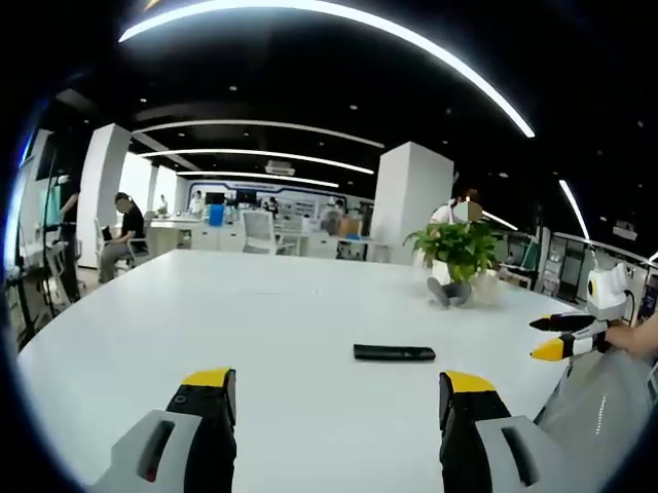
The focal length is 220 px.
### More than 0.09 ft between the camera and the spot at (207, 409)? Reply YES or NO.
YES

### Depth of the spot at (235, 176) minus depth of the spot at (332, 148)?
2.8 ft

### Estimate the true distance between the spot at (284, 298) and the spot at (207, 409).
1.7 ft

### Less than 1 ft from the camera: is that where the spot at (487, 312) is? Reply YES or NO.
NO

### please estimate depth for the spot at (405, 217)
10.3 ft

### I'd like the distance from the camera to the spot at (284, 298).
1.8 ft

### camera to the spot at (447, 183) distance pls
10.4 ft

### The spot at (235, 176) is how far from the spot at (487, 312)?
19.6 ft

